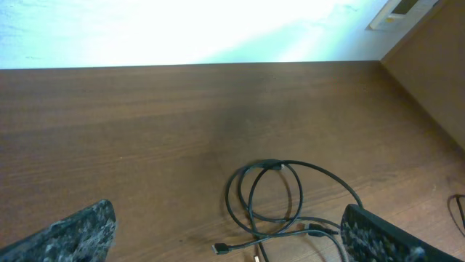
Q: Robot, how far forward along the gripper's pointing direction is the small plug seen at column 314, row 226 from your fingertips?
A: Close to 249 millimeters.
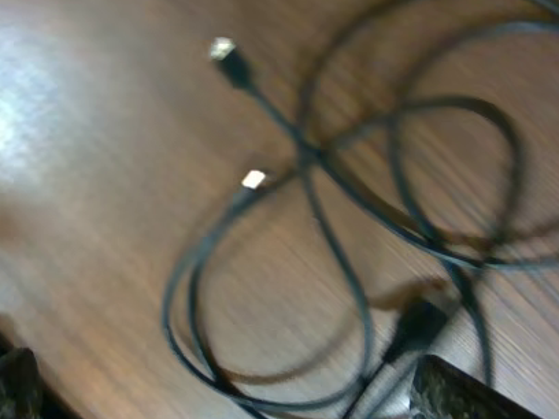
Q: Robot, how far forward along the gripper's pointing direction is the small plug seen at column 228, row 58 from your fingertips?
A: Close to 213 millimeters.
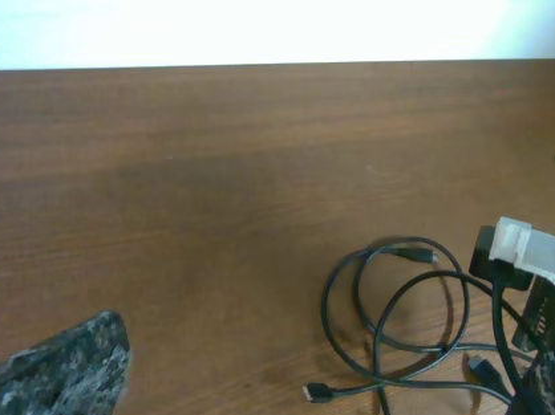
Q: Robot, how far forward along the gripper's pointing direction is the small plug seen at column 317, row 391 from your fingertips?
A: Close to 184 millimeters.
